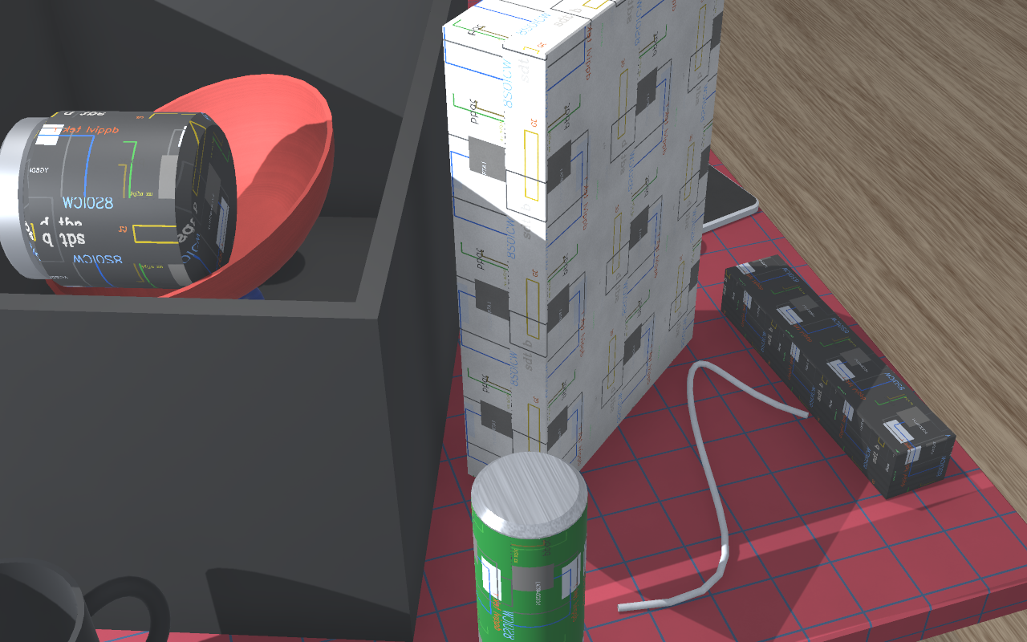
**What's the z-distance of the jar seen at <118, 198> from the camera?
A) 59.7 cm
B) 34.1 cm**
A

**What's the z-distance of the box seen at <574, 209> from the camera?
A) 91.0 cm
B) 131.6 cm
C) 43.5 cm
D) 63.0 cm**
D

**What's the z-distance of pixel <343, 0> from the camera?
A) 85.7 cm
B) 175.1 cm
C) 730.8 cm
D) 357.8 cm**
A

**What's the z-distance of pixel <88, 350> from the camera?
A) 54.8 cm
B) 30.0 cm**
A

